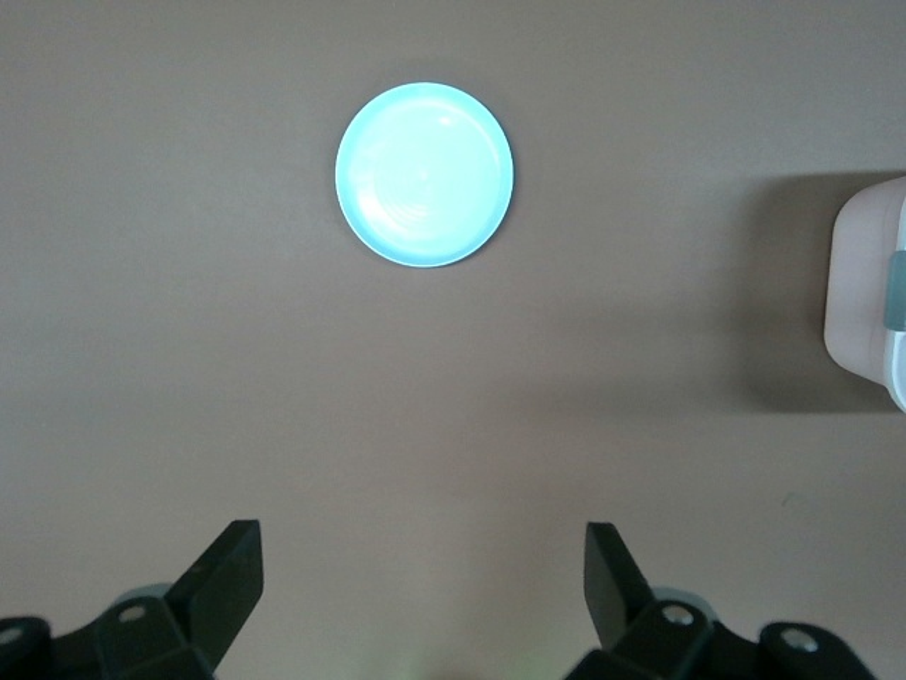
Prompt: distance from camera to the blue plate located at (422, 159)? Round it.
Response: 0.57m

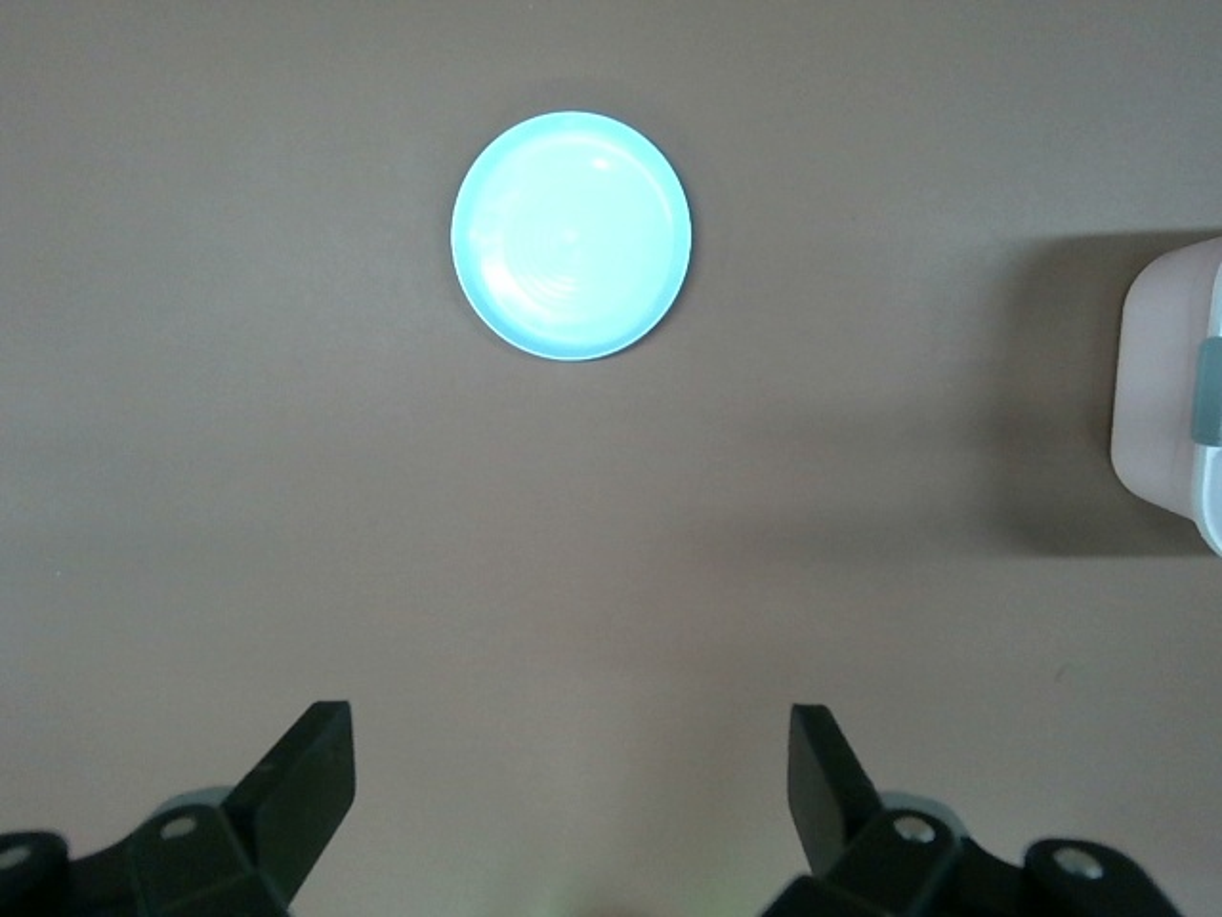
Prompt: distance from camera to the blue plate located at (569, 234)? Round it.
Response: 0.58m

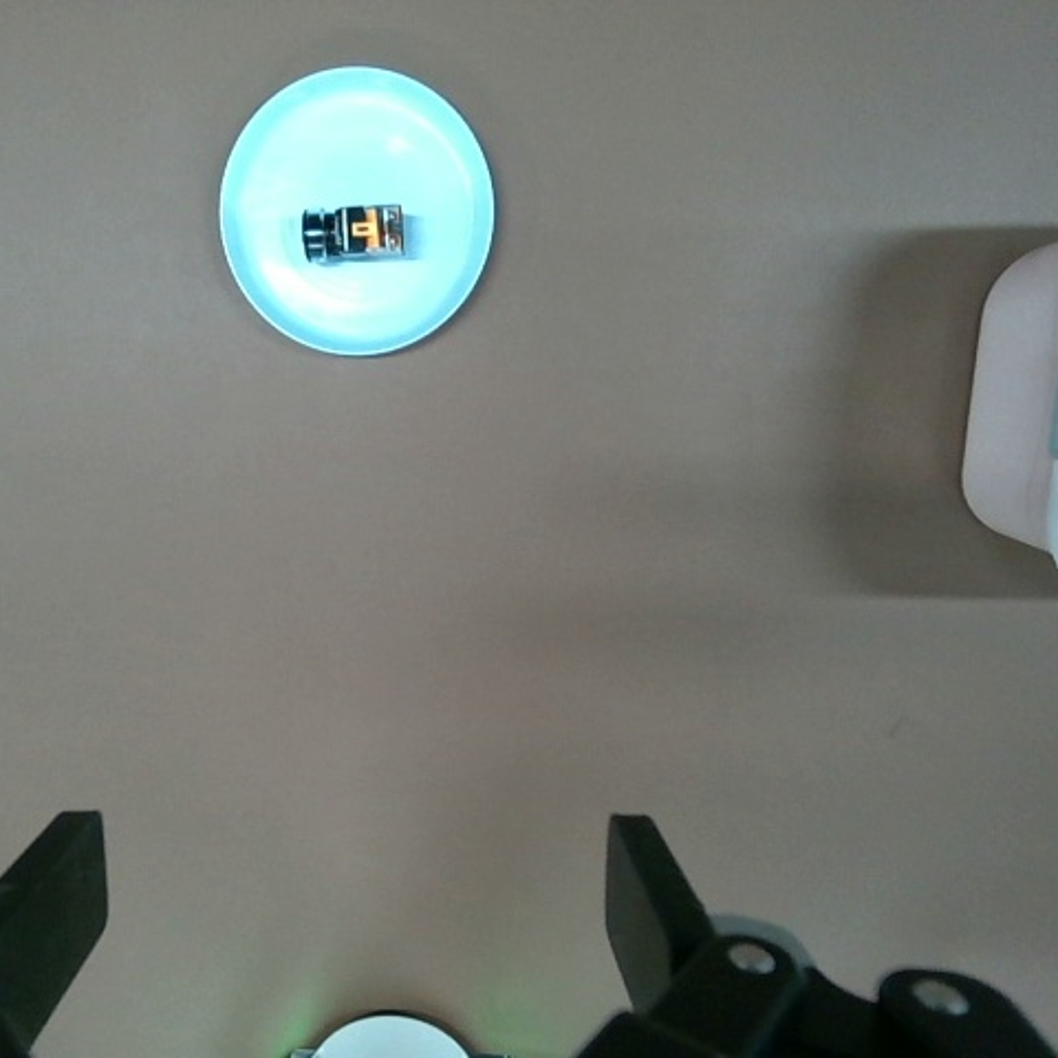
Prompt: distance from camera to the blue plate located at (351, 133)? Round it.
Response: 0.57m

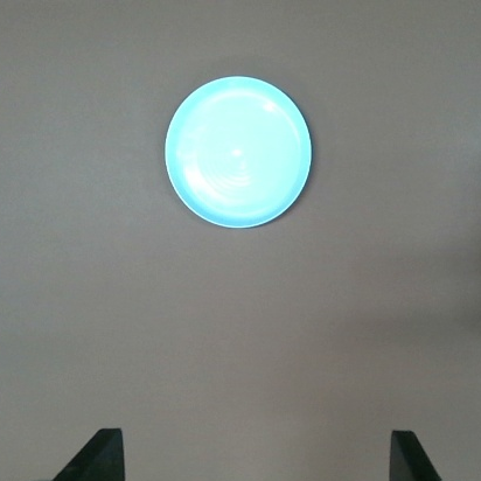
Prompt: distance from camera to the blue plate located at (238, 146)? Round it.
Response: 0.58m

